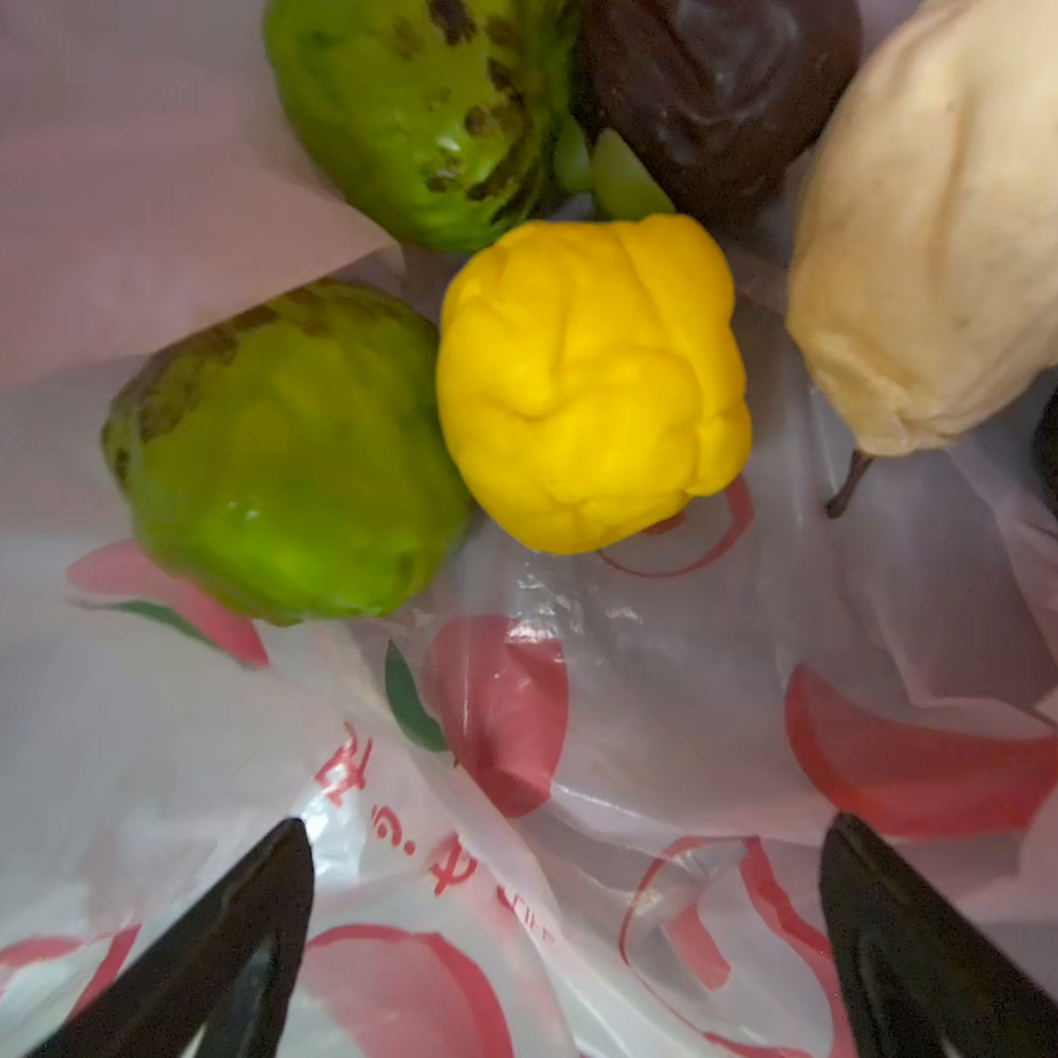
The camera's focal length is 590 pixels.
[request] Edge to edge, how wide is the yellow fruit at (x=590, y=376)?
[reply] Roughly 5.9 cm.
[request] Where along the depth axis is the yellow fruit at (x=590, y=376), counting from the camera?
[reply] 10.7 cm, roughly.
